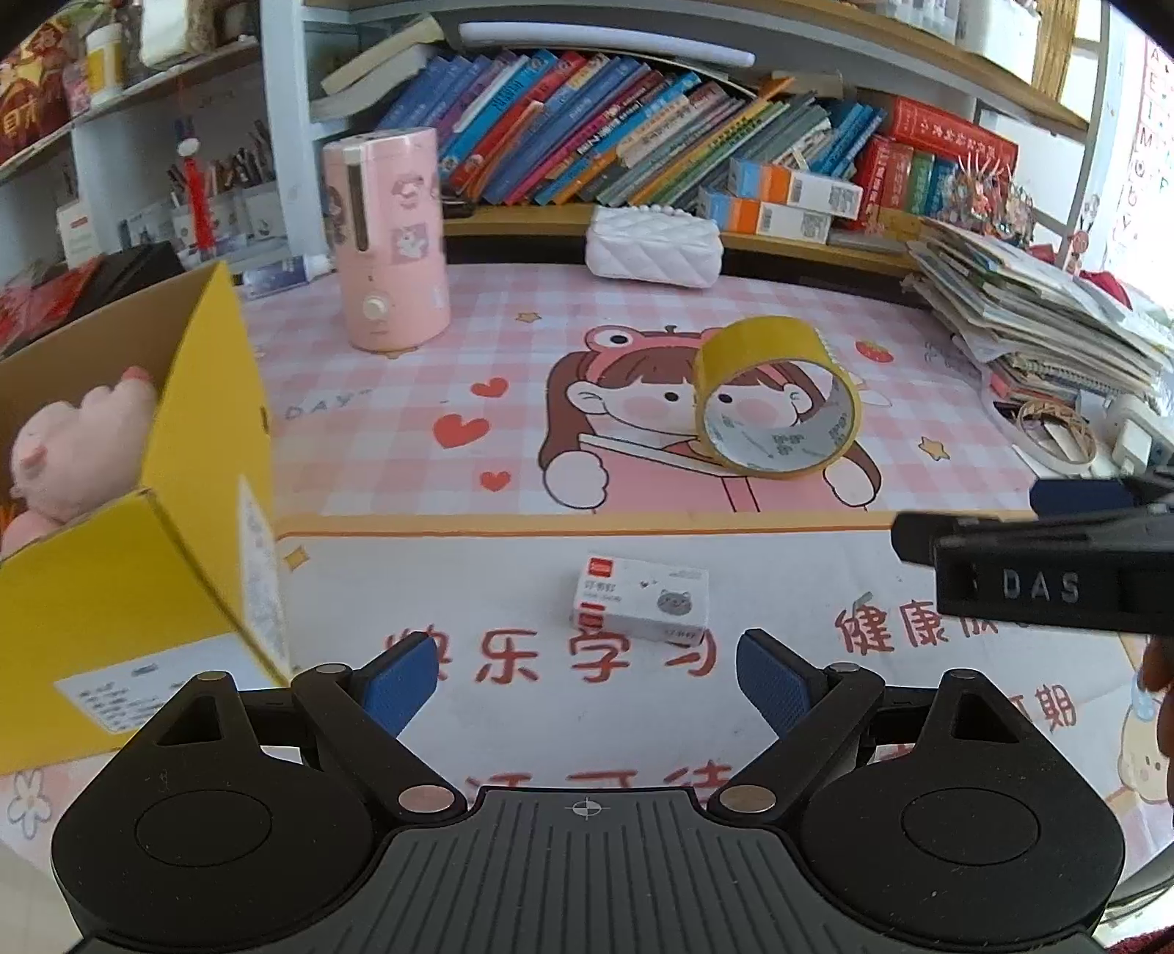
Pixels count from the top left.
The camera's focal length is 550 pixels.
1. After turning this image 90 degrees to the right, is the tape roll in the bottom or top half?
Bottom.
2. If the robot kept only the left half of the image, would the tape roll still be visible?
No.
